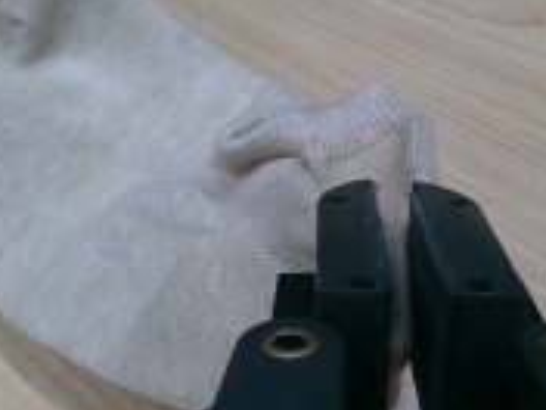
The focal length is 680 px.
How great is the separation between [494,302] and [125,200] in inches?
3.52

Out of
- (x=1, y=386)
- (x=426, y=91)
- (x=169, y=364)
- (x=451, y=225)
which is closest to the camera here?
(x=451, y=225)

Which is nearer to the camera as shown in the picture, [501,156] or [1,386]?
[1,386]

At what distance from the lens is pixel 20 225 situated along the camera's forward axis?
14.7 cm

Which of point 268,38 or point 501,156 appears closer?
point 501,156

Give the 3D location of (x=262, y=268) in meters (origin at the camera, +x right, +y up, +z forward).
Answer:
(-0.002, -0.011, 0.115)

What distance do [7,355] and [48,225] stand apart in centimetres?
3.0

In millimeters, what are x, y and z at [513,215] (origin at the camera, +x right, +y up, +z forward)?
(61, -3, 165)

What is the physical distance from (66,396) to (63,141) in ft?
0.188

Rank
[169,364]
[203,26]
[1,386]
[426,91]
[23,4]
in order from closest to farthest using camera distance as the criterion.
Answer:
1. [169,364]
2. [1,386]
3. [23,4]
4. [426,91]
5. [203,26]

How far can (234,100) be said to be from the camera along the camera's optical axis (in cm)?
16.3

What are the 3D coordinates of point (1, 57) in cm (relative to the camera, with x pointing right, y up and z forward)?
(-6.5, 3.5, 16.9)

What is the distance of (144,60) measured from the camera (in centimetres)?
17.1

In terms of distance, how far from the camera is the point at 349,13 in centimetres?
21.9

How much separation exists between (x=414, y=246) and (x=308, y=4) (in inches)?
5.79

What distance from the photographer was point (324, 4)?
0.223 meters

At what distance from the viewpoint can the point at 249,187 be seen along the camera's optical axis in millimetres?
129

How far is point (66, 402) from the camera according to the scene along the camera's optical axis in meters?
0.141

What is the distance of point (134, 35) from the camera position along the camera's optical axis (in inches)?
6.77

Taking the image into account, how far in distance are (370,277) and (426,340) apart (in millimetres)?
13

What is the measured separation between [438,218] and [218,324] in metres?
0.042

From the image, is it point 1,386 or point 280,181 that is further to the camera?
point 1,386

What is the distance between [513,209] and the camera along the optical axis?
6.56 inches
